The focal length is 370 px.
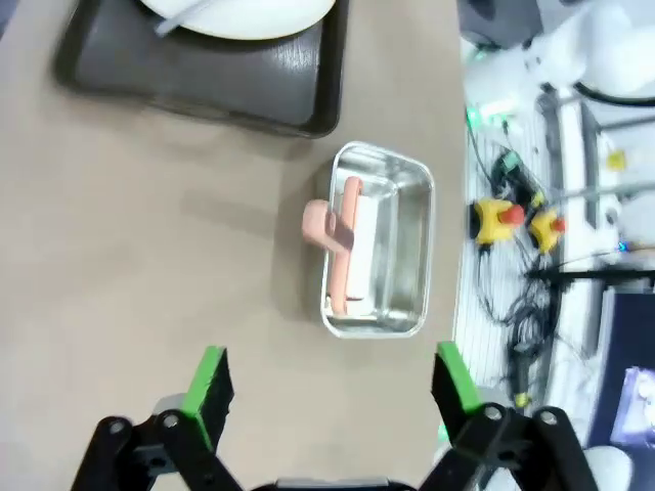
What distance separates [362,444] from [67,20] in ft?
1.820

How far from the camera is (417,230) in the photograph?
402 mm

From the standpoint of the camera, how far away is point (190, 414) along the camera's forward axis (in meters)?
0.095

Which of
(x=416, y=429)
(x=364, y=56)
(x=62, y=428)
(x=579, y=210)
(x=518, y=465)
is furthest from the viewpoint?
(x=579, y=210)

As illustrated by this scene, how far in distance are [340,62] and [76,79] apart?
269 mm

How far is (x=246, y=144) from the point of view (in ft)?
1.134

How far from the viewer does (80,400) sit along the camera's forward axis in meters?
0.265

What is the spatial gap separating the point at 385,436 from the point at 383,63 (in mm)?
470

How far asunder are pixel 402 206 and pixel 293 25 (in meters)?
0.237

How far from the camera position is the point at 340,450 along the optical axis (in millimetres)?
393

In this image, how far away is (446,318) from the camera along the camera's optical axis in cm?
47.6

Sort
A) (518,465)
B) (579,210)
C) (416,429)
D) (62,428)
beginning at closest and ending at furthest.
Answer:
(518,465)
(62,428)
(416,429)
(579,210)

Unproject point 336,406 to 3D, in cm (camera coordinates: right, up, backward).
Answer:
(1.1, -17.4, -39.3)

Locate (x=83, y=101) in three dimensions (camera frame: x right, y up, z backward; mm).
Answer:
(-221, 136, -267)

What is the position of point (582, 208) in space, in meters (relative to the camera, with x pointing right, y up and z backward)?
(0.777, 0.131, -0.937)

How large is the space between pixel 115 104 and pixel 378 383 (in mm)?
410

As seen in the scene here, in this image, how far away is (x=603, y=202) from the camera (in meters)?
1.033

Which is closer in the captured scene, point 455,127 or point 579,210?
point 455,127

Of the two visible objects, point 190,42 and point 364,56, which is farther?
point 364,56

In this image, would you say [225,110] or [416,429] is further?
[416,429]

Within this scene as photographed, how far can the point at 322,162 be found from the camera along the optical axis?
386 millimetres

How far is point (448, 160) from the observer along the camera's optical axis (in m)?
0.480

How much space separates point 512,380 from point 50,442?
88.7 cm
